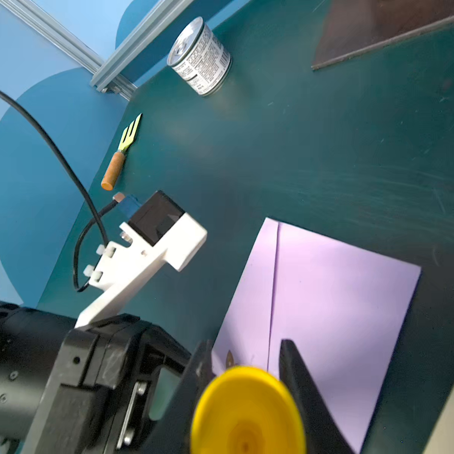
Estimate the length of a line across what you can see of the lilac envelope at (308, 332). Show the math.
Actual span ≈ 11.3 cm
Opposite edges: (230, 306), (390, 360)
Span in the image = √((390 − 230)² + (360 − 306)²) = 169 px
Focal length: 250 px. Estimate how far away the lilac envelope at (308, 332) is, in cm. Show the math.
Distance from the camera = focal length × actual span ÷ span in the image = 250 × 11.3 ÷ 169 = 16.7 cm
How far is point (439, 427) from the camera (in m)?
0.111
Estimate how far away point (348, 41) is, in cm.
23.7
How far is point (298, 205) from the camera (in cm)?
20.5
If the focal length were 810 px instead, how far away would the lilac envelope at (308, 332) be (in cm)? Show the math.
Distance from the camera = focal length × actual span ÷ span in the image = 810 × 11.3 ÷ 169 = 54.2 cm
